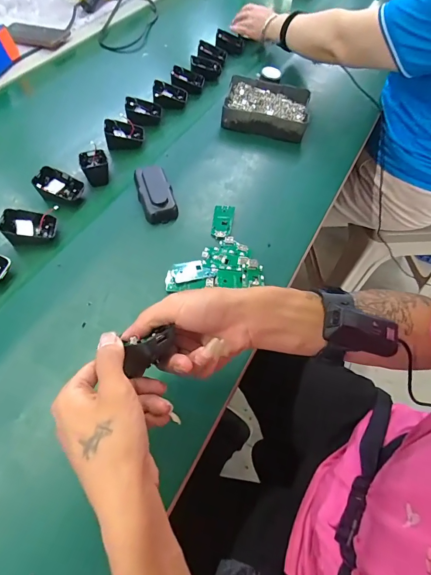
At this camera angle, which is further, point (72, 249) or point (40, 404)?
point (72, 249)

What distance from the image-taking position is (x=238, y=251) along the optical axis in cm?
49.6

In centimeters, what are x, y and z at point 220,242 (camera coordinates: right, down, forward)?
(0.8, -6.7, 50.7)

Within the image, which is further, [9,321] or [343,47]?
[343,47]

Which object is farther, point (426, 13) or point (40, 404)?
point (426, 13)

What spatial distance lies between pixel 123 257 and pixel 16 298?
0.478 feet

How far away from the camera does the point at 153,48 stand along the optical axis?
0.800 m

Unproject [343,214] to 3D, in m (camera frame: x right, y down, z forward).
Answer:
(0.325, -0.189, 0.868)

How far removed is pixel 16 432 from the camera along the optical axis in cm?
37.4

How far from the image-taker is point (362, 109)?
75.6 cm

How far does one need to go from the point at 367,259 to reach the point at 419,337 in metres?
0.629

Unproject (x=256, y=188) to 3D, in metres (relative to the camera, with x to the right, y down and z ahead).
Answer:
(0.073, -0.177, 0.601)

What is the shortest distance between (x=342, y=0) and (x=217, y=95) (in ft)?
3.504

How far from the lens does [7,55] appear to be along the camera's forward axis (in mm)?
701

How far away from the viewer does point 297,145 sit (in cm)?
62.9

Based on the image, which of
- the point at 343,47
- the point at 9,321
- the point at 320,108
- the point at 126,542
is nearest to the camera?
the point at 126,542

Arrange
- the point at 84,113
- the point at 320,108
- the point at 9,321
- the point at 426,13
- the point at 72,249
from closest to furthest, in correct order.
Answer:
the point at 9,321 < the point at 72,249 < the point at 426,13 < the point at 320,108 < the point at 84,113

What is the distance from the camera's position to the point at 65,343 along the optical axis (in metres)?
0.422

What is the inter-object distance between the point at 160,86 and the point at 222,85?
161 millimetres

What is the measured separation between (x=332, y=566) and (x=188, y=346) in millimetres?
320

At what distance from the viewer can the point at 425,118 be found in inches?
26.24

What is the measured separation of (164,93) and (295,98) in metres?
0.265

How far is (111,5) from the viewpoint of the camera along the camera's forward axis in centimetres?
90.0
